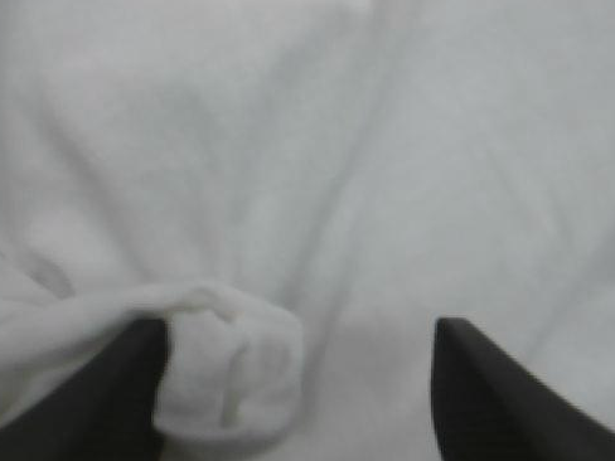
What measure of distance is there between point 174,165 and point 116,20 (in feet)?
0.099

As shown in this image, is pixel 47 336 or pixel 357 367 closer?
pixel 47 336

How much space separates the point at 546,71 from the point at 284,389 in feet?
0.326

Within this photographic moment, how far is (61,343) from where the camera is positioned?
11.8 centimetres

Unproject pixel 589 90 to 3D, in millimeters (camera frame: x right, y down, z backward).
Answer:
(69, -35, -154)

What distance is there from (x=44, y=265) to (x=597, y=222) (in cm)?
13.9

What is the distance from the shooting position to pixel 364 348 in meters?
0.165

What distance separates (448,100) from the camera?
0.146 m

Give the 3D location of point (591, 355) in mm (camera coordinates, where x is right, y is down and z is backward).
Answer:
(83, 36, -186)

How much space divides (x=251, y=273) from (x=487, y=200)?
0.208 feet

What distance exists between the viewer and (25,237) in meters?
0.124

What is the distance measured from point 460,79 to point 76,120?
8.5 centimetres

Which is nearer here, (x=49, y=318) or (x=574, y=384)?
(x=49, y=318)

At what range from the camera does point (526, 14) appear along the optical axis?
0.468 ft

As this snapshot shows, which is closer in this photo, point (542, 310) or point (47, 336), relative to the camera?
point (47, 336)

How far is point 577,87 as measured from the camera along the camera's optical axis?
153 millimetres

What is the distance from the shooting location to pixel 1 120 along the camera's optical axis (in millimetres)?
116

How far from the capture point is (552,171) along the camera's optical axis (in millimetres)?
161

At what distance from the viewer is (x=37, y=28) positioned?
11.4 cm

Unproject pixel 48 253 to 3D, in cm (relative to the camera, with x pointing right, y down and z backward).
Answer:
(-5.2, 0.5, -12.5)

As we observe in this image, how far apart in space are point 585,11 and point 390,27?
0.049 metres
